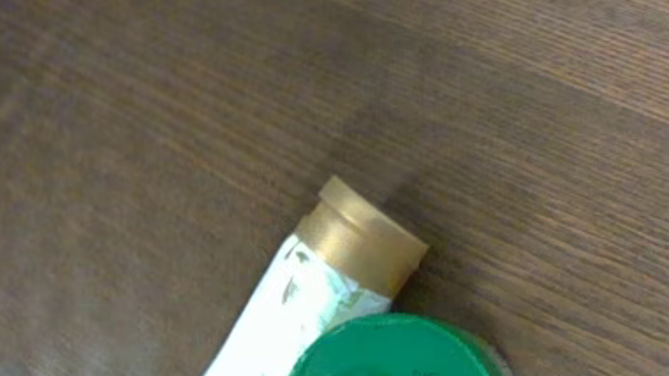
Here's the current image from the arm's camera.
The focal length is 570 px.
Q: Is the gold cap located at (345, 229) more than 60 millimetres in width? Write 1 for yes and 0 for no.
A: 0
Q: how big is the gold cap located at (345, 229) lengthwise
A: approximately 4.3 centimetres
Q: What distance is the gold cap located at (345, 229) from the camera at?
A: approximately 20.5 centimetres
